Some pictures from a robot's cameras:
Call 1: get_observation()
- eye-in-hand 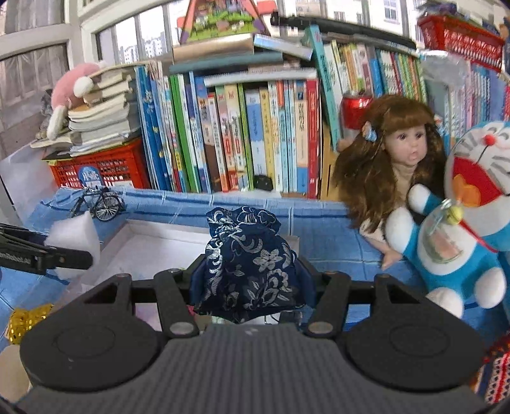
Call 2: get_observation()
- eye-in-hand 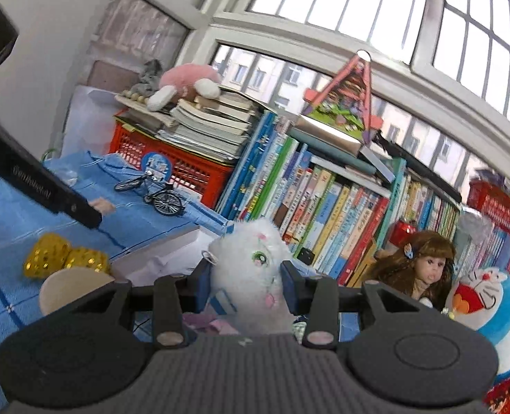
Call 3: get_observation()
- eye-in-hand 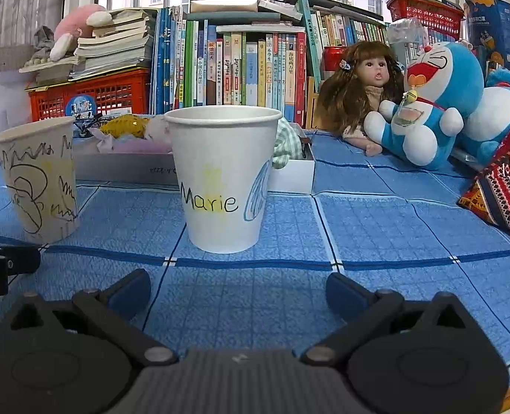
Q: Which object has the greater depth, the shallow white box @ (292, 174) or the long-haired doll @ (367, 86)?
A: The long-haired doll
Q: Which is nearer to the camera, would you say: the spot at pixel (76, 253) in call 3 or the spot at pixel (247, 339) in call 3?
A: The spot at pixel (247, 339) in call 3
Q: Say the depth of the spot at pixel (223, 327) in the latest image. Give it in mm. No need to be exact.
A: Roughly 125 millimetres
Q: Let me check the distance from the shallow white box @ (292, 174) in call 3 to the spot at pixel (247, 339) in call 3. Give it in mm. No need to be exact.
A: Roughly 172 millimetres
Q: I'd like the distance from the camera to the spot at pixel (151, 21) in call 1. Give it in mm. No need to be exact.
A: Roughly 552 millimetres
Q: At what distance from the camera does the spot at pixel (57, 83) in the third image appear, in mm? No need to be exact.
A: Roughly 515 millimetres
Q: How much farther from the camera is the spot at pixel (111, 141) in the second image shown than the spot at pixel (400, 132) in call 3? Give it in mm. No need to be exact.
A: 267 millimetres
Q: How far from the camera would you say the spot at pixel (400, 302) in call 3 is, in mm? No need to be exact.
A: Roughly 78 millimetres
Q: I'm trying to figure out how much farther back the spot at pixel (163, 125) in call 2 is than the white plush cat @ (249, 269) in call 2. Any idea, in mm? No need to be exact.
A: Roughly 487 millimetres
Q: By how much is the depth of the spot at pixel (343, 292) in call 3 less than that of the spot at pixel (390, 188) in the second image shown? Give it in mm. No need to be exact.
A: 423 millimetres
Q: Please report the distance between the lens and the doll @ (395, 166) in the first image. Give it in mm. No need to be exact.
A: Roughly 294 millimetres
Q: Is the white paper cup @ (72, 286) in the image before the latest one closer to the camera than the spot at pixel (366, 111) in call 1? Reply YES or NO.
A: YES
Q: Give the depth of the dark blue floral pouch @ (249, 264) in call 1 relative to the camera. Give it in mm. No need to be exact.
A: Roughly 122 millimetres
